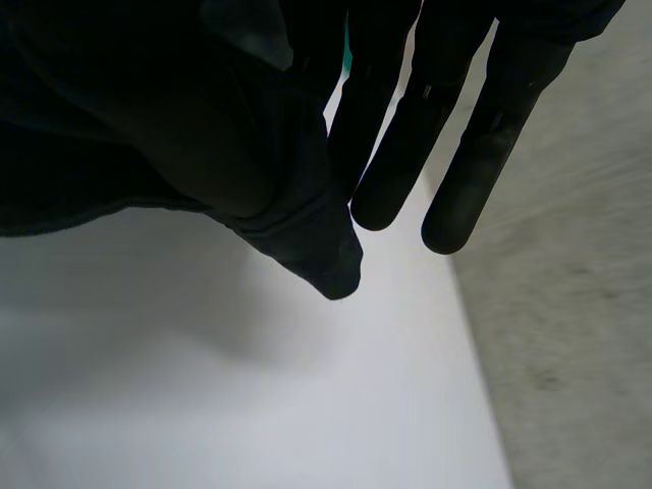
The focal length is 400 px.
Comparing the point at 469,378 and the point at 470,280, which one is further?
the point at 470,280

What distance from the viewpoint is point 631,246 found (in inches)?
18.10

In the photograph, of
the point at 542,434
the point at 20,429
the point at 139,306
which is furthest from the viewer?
the point at 542,434

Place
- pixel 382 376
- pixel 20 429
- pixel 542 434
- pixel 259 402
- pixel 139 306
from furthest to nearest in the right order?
pixel 542 434 > pixel 382 376 > pixel 259 402 > pixel 139 306 > pixel 20 429

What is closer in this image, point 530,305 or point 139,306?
point 139,306

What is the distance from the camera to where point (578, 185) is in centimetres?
51.3

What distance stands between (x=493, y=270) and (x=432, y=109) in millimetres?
463

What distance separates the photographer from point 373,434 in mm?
254

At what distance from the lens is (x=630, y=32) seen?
534 mm

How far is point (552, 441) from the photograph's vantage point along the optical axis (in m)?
0.447

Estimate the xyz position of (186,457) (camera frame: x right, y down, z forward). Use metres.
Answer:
(-0.051, 0.081, 0.149)

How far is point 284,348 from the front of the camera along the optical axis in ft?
0.709

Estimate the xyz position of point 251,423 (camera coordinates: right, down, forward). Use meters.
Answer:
(-0.032, 0.082, 0.179)

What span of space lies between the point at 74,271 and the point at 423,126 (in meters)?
0.133

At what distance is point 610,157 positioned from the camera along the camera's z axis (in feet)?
1.644

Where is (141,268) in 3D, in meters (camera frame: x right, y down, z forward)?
(-0.074, 0.011, 0.164)

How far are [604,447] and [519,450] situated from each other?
8.5 centimetres

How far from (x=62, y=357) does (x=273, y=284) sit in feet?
0.374

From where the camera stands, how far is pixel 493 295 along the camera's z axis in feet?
1.755

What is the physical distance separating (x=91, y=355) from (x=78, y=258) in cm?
3.6

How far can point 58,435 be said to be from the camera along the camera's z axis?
12.1 centimetres

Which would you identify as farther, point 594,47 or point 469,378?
point 594,47

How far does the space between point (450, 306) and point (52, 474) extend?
18.20 inches
